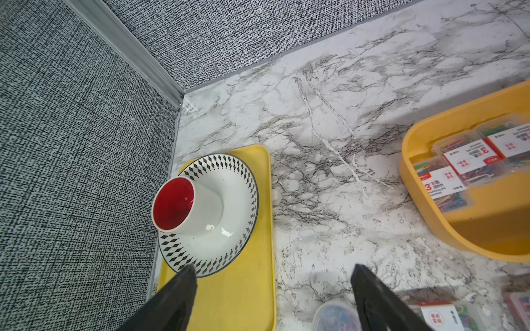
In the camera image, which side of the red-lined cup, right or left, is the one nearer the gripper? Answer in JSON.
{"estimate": "right"}

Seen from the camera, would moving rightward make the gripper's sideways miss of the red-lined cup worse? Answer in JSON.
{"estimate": "yes"}

